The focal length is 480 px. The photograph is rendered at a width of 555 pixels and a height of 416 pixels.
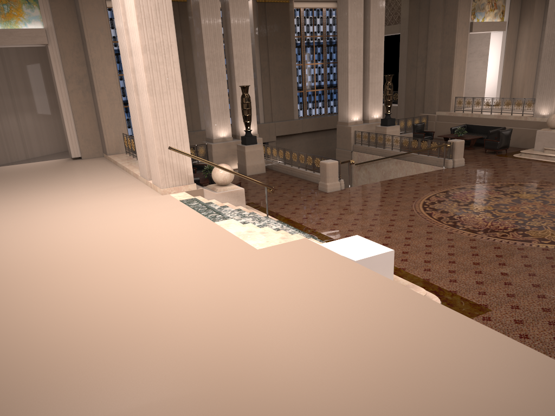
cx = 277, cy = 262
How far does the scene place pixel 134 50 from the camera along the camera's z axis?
9.07 meters

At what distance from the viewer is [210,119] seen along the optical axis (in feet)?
53.9

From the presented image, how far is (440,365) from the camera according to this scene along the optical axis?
3751 mm

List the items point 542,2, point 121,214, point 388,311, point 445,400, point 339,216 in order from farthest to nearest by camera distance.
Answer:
point 542,2 → point 339,216 → point 121,214 → point 388,311 → point 445,400

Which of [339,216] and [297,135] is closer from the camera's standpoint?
[339,216]

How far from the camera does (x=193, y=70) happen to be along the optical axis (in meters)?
22.1

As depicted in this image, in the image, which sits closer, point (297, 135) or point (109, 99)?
point (109, 99)

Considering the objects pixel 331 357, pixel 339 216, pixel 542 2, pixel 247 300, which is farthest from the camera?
pixel 542 2

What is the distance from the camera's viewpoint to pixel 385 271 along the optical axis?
6.60 metres

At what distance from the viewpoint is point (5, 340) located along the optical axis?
4510 mm

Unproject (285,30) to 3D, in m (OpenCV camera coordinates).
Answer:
(0.42, -11.48, 23.60)

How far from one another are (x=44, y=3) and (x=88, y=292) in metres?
11.5

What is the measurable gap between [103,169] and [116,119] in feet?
7.01

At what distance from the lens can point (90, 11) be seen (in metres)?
13.0

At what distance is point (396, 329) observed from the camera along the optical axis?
4.30 m

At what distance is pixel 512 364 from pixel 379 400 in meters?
1.16

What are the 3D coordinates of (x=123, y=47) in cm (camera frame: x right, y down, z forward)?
(-315, -441, 977)

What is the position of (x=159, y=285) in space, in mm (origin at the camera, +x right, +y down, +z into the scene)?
(-1368, 259, 5518)

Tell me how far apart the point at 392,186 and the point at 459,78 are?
1004 centimetres

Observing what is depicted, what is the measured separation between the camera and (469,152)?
17.4 meters

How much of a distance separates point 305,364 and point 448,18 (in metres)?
20.3

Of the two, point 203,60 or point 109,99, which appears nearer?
point 109,99

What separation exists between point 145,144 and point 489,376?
342 inches
